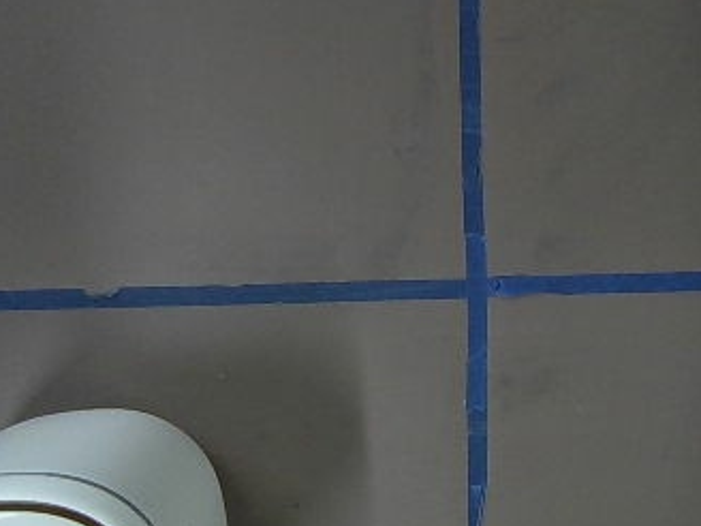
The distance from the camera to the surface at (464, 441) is 0.483 m.
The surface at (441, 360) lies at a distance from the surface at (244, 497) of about 0.118 m.
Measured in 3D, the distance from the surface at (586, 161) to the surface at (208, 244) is 0.184 m.
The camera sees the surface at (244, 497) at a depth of 0.495 m.
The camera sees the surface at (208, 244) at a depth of 0.481 m.
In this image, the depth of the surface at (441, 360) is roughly 0.479 m.
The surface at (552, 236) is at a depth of 0.467 m.
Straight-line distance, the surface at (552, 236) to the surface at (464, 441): 0.110 m.
